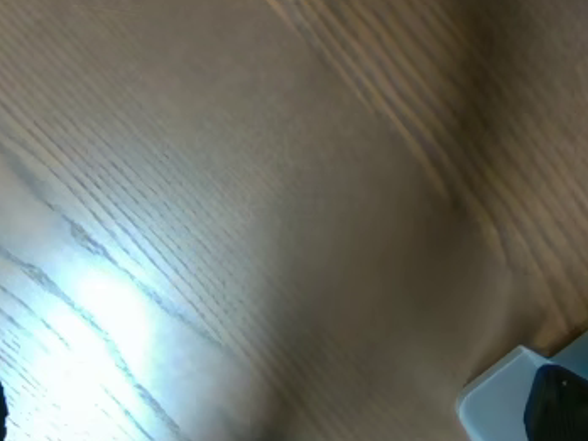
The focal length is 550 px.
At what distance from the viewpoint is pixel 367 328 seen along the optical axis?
39.6 centimetres

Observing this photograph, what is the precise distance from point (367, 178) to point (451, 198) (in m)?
0.06

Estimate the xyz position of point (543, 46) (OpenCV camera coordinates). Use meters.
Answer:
(0.166, -0.117, 0.374)

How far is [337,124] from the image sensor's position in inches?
14.47

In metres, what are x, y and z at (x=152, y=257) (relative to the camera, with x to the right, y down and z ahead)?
(-0.097, 0.025, 0.369)

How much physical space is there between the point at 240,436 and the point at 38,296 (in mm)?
175

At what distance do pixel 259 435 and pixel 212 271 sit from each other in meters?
0.13

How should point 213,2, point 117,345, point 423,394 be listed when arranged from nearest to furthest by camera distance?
point 213,2 < point 117,345 < point 423,394

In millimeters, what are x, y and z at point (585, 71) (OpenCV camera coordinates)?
(196, -101, 381)

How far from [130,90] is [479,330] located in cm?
29.4

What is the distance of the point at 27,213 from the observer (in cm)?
35.4

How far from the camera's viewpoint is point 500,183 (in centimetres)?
38.8

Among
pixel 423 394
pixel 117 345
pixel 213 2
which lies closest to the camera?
pixel 213 2

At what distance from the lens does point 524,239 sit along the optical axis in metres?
0.40

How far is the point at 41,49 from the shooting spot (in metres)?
0.34

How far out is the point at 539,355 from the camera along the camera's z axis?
1.359 ft

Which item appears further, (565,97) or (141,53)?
(565,97)

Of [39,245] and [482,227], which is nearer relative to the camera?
[39,245]

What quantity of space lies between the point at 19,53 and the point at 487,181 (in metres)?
0.32

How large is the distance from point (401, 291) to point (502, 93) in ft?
0.49

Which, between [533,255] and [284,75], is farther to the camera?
[533,255]

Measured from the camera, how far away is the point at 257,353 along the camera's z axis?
39.0 cm

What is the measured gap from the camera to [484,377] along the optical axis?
412 mm
